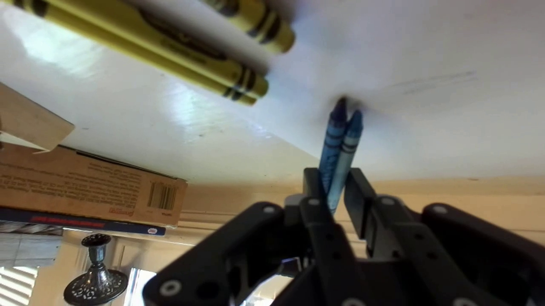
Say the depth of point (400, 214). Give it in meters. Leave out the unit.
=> 0.117
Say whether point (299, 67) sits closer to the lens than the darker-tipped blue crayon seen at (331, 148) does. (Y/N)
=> Y
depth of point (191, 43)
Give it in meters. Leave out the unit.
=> 0.094
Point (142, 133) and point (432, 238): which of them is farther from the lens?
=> point (142, 133)
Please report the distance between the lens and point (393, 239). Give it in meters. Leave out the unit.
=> 0.098
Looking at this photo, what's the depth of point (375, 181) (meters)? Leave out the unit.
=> 0.267
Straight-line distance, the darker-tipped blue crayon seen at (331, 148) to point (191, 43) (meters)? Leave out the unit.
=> 0.075
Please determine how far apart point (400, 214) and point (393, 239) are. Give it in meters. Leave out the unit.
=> 0.021
